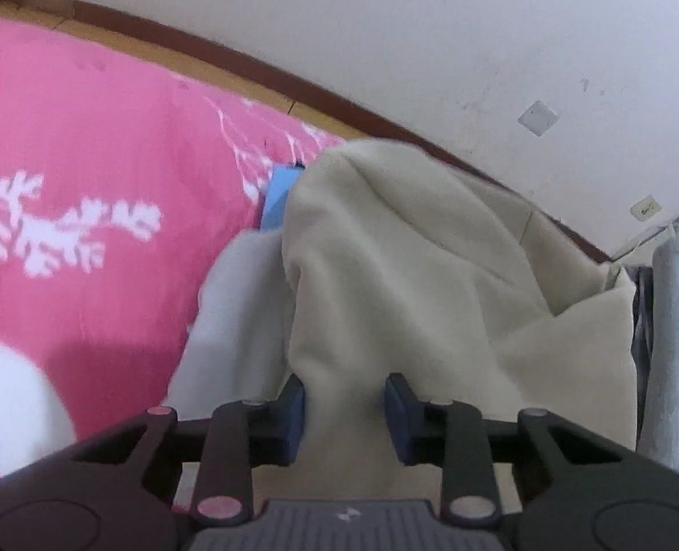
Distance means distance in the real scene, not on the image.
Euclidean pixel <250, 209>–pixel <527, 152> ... 104 centimeters
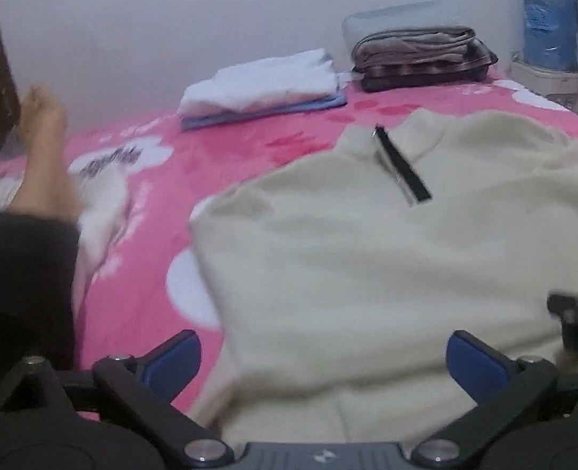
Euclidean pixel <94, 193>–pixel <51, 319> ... 25 centimeters
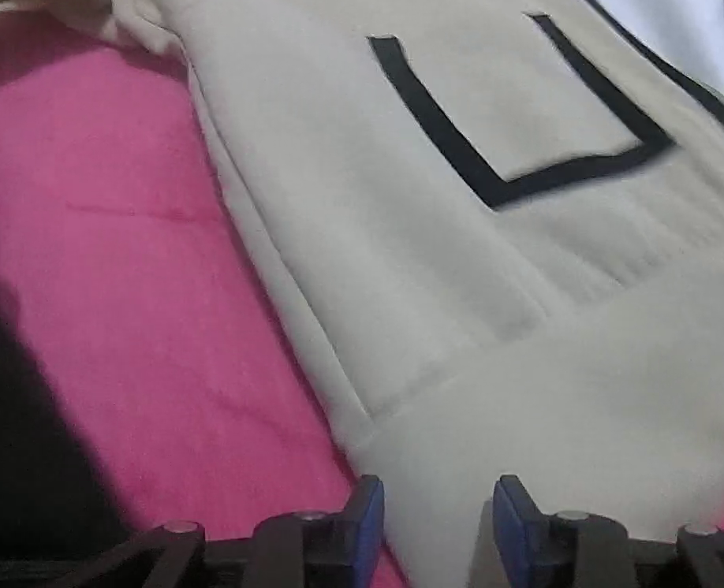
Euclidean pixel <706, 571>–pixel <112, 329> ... 22 centimeters
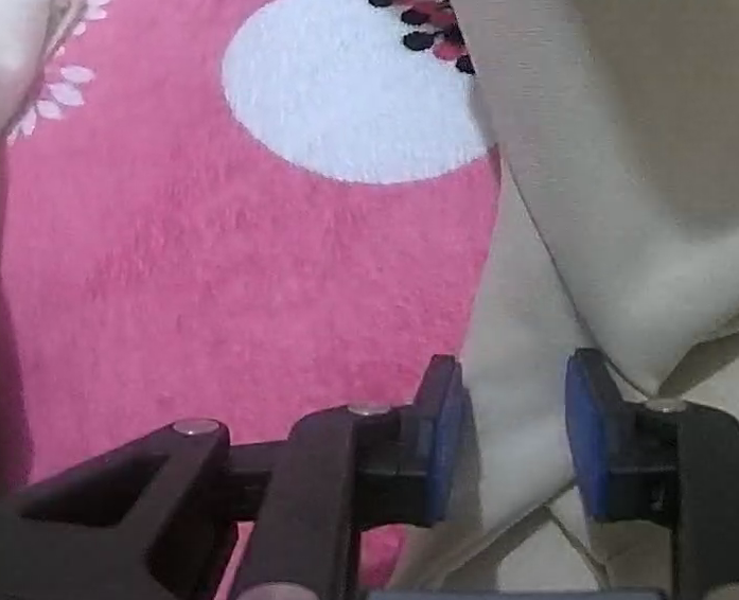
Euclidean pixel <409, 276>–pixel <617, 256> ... 6 centimeters
